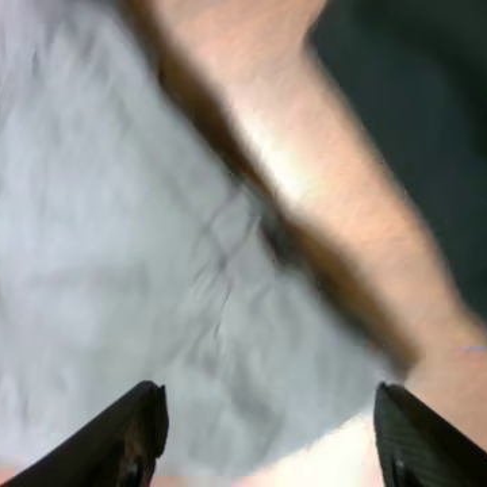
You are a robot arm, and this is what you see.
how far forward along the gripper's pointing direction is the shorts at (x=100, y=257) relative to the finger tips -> 19.0 centimeters forward.
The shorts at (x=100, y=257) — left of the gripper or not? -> yes
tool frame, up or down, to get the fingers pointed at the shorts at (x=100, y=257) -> Down.
